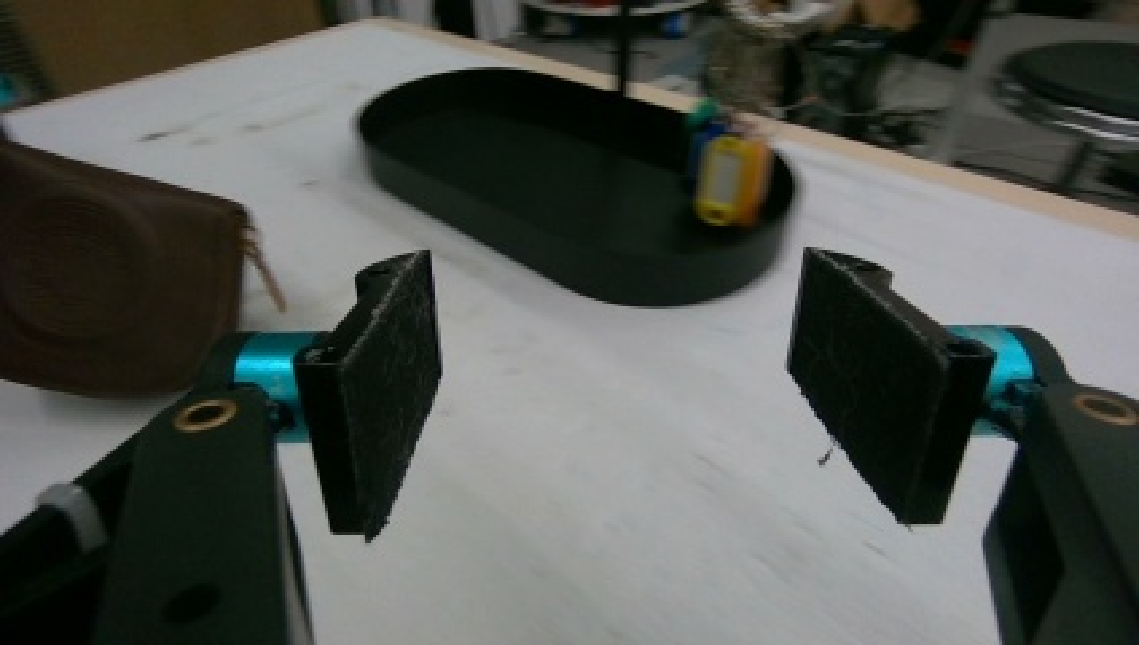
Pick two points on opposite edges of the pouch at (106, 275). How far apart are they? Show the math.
True size ≈ 8.5 cm
Opposite edges: (70, 391), (139, 176)
Apparent size = √((139 − 70)² + (391 − 176)²) = 226 px
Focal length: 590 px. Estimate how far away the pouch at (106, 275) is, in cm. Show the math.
Distance from the camera = focal length × true size ÷ apparent size = 590 × 8.5 ÷ 226 = 22.2 cm
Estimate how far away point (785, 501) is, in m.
0.20
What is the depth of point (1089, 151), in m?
0.90
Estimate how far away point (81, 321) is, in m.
0.21
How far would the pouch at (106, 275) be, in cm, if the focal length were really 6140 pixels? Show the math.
Distance from the camera = focal length × true size ÷ apparent size = 6140 × 8.5 ÷ 226 = 230.9 cm
